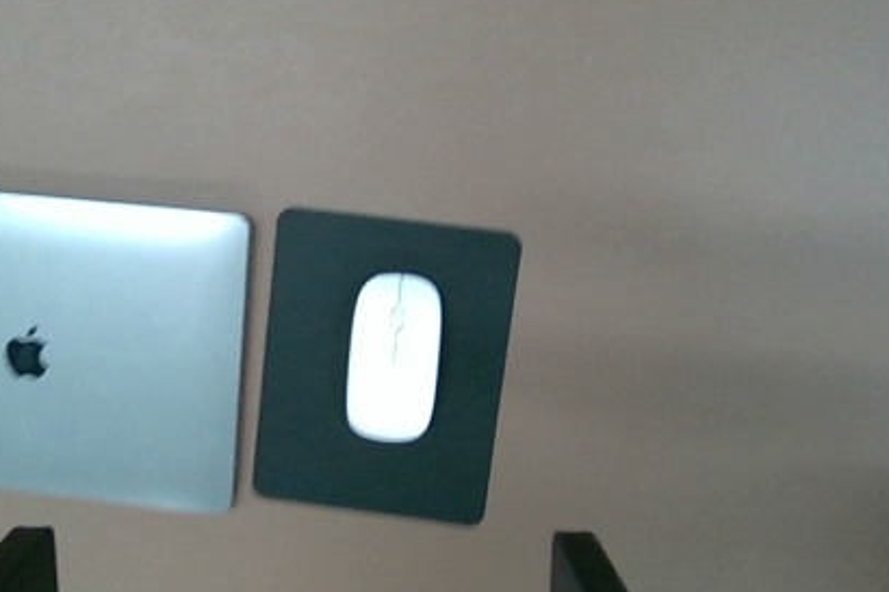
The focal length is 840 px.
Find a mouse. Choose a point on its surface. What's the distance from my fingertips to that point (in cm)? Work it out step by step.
Where the fingertips would meet: pixel (303, 574), depth ≈ 16.4 cm
Mouse: pixel (395, 335), depth ≈ 55.1 cm
Ahead = object depth - fingertip depth = 55.1 - 16.4 = 38.7 cm
Right of the fingertips ≈ 3.6 cm
Down from the fingertips ≈ -1.1 cm
Total distance = sqrt(ahead^2 + right^2 + down^2) = sqrt(38.7^2 + 3.6^2 + (-1.1)^2) = 38.9 cm
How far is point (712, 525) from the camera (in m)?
0.576
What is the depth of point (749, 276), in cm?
55.1
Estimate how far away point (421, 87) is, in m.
0.548
